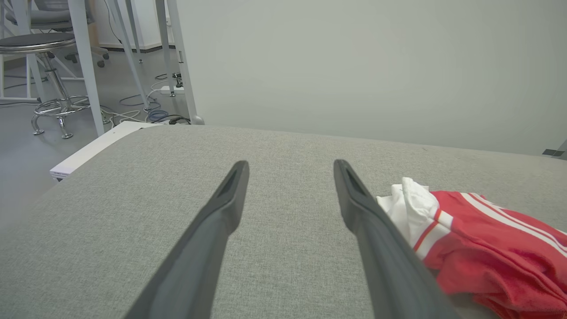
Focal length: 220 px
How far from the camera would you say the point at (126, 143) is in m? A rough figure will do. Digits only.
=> 0.42
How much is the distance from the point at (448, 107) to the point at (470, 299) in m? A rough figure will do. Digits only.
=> 0.58
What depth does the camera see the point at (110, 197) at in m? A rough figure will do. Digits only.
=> 0.29
